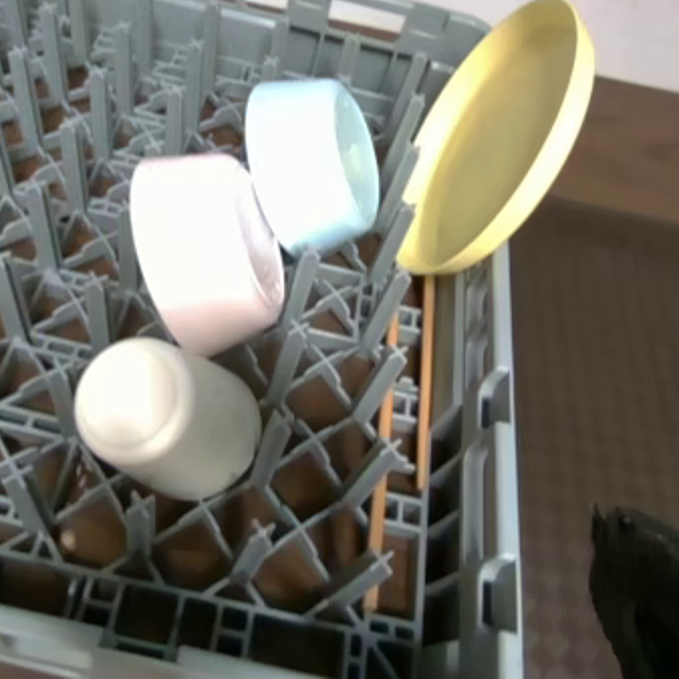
Exercise: find the lateral displacement from the fingertips to the pale yellow plate seen at <502, 121>.
right 15.4 cm

how far till the fingertips are even with the pale yellow plate seen at <502, 121>
37.3 cm

